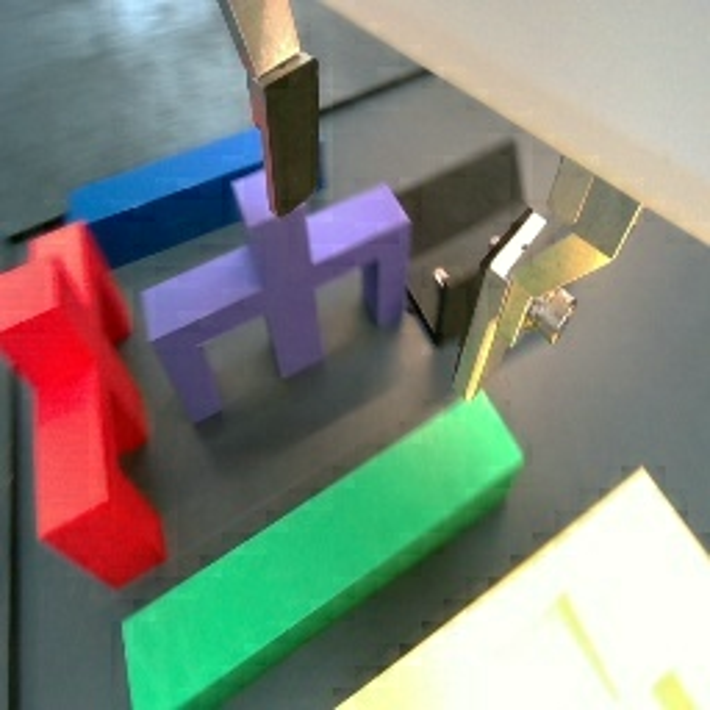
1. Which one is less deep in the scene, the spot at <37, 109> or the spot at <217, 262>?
The spot at <217, 262>.
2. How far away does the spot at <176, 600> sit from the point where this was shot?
19.9 centimeters.
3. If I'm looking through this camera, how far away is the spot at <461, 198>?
33.1 centimeters.
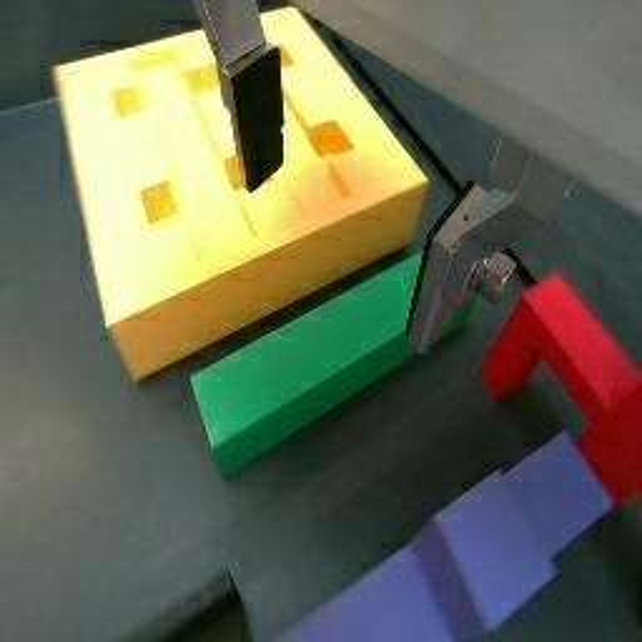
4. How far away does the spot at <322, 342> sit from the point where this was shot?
24.3 centimeters.
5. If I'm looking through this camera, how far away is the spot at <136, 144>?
29.2 centimeters.
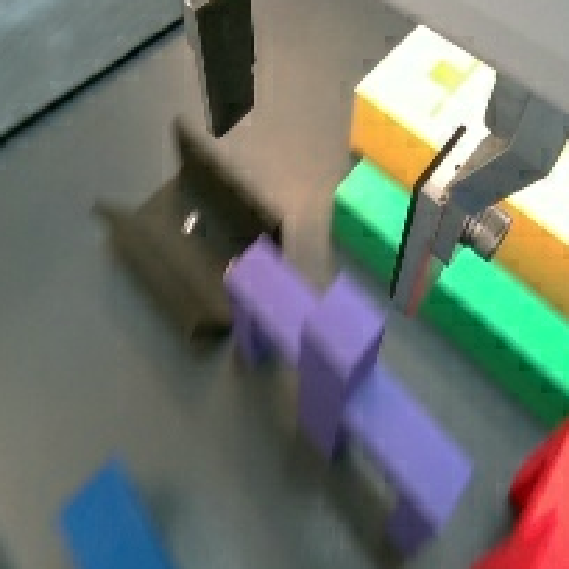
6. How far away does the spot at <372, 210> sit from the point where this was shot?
32.7 centimeters.
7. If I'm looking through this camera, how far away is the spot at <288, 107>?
43.1 centimeters.
